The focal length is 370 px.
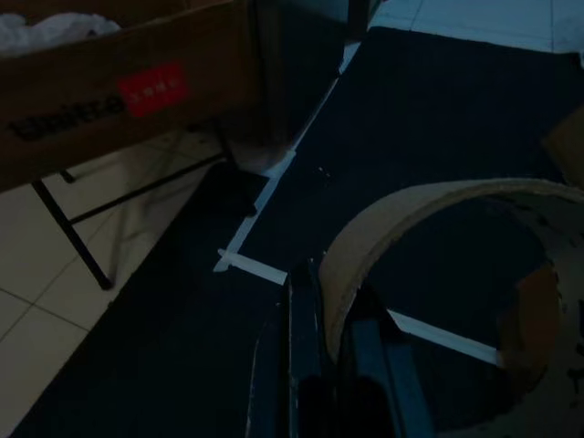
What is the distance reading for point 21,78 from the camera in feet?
1.465

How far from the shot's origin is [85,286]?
88.8 cm

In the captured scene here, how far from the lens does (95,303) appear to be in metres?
0.862

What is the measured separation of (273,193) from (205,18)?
0.567 metres

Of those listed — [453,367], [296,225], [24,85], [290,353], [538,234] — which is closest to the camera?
[290,353]

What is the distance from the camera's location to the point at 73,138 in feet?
1.750

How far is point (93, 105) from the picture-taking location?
1.687ft

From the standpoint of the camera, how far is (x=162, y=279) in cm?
88.5

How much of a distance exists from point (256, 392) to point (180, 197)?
3.363 feet

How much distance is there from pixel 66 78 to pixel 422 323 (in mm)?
763

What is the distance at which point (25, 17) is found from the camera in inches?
26.05

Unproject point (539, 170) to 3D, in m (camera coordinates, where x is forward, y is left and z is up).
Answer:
(1.031, -0.684, 0.119)

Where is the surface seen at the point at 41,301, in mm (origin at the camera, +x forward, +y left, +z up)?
(872, 588, -207)

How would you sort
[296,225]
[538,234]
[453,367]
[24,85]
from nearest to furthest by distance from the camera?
[538,234]
[24,85]
[453,367]
[296,225]

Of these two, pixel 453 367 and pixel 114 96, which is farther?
pixel 453 367

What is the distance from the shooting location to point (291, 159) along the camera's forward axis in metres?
1.113

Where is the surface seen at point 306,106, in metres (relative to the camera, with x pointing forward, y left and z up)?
(1.144, -0.042, 0.328)

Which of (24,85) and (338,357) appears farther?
(24,85)

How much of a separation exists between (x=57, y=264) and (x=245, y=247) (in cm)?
47.2

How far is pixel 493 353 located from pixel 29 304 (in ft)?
3.373

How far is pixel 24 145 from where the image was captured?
50.5 centimetres

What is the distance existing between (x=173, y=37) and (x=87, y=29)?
188mm

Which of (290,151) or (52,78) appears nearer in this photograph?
(52,78)
